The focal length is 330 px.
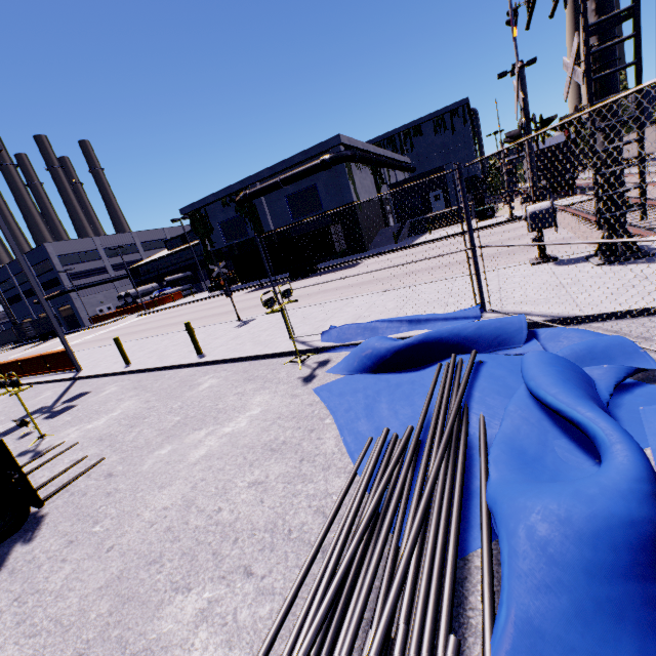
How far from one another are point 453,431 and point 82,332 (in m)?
57.0

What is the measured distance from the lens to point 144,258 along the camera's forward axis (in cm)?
6981

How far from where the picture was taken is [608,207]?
7.70 metres

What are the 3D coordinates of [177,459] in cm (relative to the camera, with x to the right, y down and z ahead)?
(-243, 213, 531)

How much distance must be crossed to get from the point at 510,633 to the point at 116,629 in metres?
3.19

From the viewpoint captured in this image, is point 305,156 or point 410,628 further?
point 305,156

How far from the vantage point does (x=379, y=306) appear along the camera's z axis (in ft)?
33.8

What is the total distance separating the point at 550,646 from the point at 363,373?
180 inches

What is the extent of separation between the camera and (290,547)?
3135 mm

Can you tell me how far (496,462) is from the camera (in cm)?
305

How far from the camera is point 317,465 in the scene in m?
4.16

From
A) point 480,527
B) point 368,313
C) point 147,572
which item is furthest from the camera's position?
point 368,313

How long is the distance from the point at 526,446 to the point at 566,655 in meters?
1.79

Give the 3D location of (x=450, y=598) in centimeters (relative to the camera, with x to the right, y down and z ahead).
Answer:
(82, 182, 221)

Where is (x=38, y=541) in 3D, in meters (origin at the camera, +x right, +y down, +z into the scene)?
(-3.83, 2.83, 4.34)

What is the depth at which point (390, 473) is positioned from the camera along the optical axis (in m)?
3.38

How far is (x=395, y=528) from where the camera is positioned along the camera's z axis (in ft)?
9.62

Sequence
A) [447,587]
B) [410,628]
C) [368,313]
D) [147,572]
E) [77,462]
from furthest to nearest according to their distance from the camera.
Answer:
[368,313]
[77,462]
[147,572]
[447,587]
[410,628]

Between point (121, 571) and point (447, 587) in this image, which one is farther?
point (121, 571)

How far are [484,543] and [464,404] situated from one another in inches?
75.9

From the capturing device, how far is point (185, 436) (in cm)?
604

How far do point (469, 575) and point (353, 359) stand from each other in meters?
4.26

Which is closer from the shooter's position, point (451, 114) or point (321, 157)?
point (321, 157)
